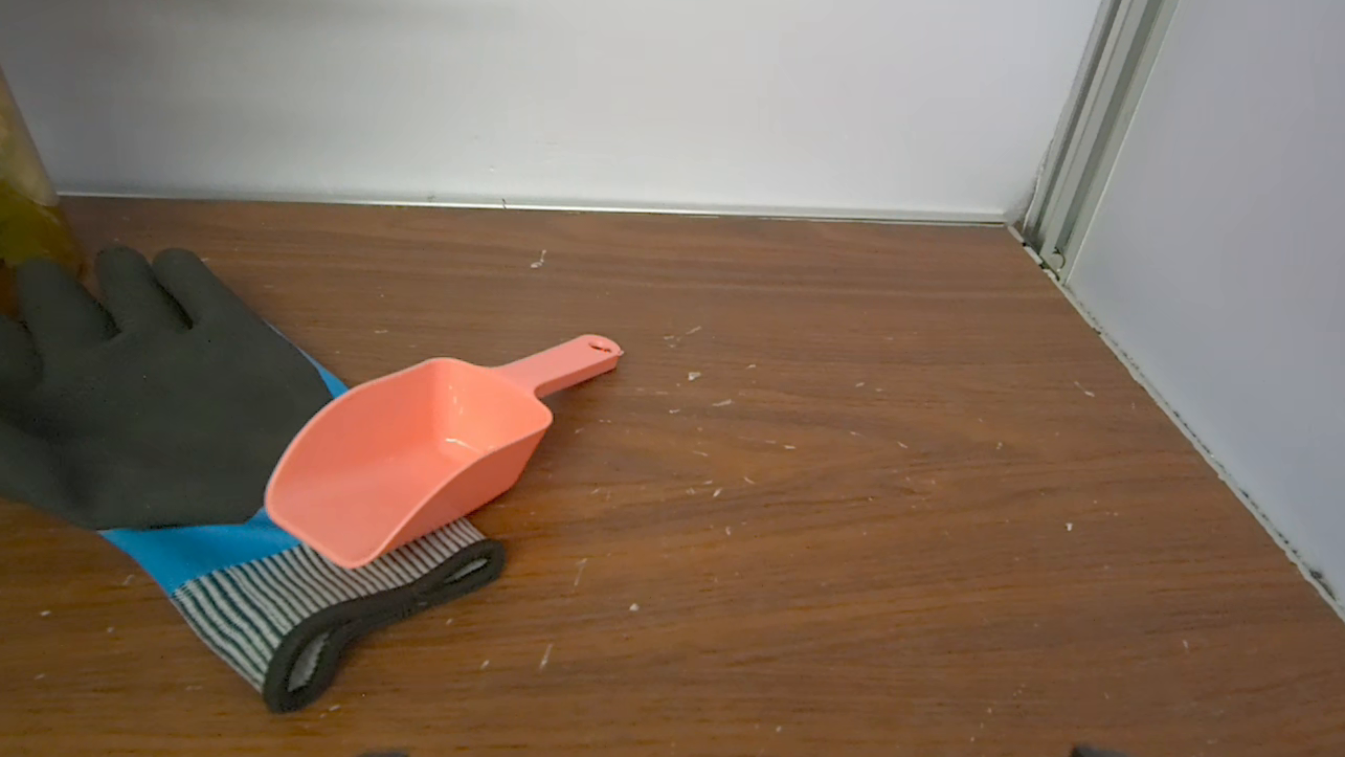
(1) The coral scoop: how wide, in centimeters?
Solution: Somewhere near 5.7 centimeters.
(2) Could you work out the distance between the coral scoop located at x=412, y=460 and the black glove located at x=109, y=404, in centimeters?
Solution: The distance is about 12.4 centimeters.
(3) So how far away from us is the coral scoop in this picture, in centimeters?
Solution: That's 25.1 centimeters.
